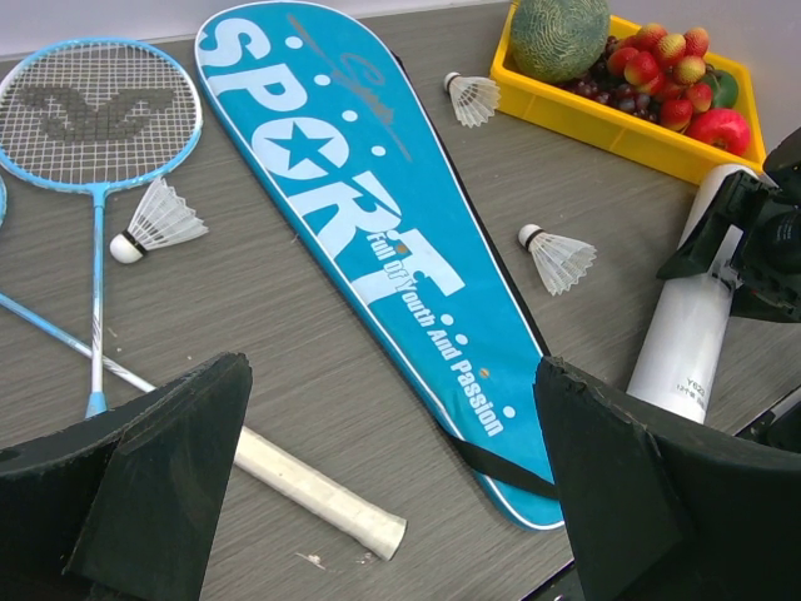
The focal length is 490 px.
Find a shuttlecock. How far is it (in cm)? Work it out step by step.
Position in the image: (163, 222)
Edges: (124, 262), (185, 202)
Span in the image = √((185 − 124)² + (262 − 202)²) = 86 px
Physical span ≈ 7.5 cm
Distance from the camera = focal length × physical span / span in the image = 490 × 7.5 / 86 = 42.7 cm
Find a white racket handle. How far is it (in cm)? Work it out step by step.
Position in the image: (377, 529)
Edges: (308, 509), (326, 477)
Span in the image = √((326 − 308)² + (509 − 477)²) = 37 px
Physical span ≈ 2.6 cm
Distance from the camera = focal length × physical span / span in the image = 490 × 2.6 / 37 = 34.4 cm
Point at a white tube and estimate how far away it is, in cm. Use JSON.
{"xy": [677, 363], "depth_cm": 43.0}
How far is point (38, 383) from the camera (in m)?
0.372
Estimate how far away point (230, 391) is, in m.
0.133
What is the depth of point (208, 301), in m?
0.434
